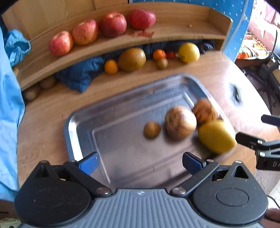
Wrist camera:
Prompt: From this photo, how wide is the kiwi near (162, 63) in centimeters? Leave out the unit.
Response: 2.7

Prompt: I want to know how far the metal tray near (82, 123) is from the camera. Use centimeters. Leave out the unit.
Response: 24.1

